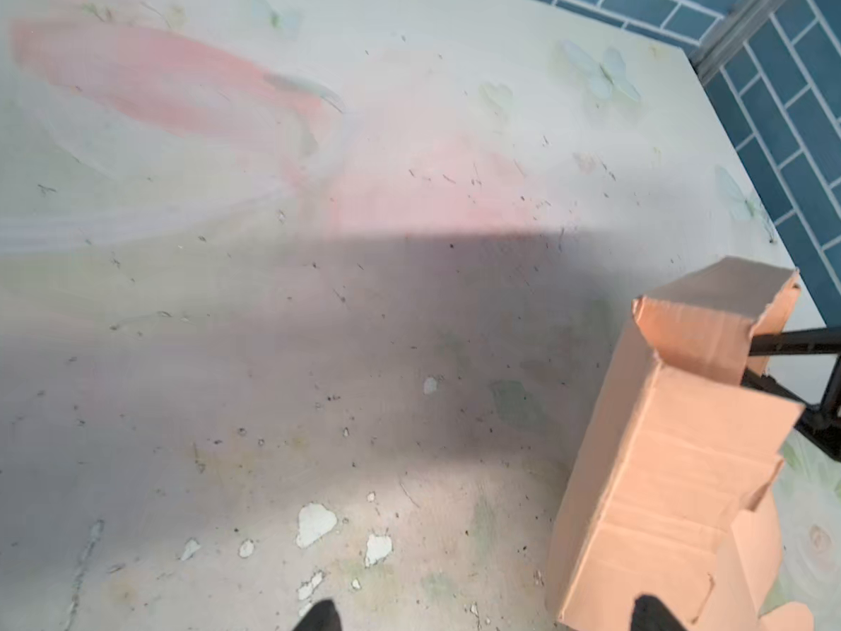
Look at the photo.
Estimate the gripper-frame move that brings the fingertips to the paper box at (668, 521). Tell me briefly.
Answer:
You'd move 6.4 cm right, 3.3 cm down and 5.6 cm forward.
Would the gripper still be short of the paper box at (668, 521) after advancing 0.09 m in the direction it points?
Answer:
No
